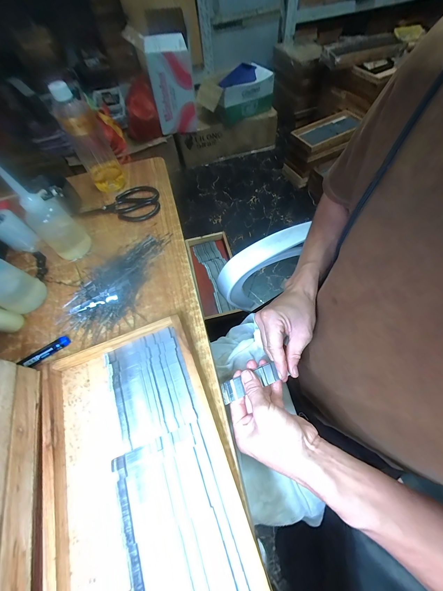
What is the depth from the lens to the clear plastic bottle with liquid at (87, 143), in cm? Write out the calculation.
Edge pixels: (55, 81), (118, 191)
True size across the line of sight ≈ 25.7 cm
Size in pixels = √((118 - 55)² + (191 - 81)²) = 127 px
Focal length ≈ 230 px
Depth = focal length · true size / size in pixels = 230 · 25.7 / 127 = 46.5 cm
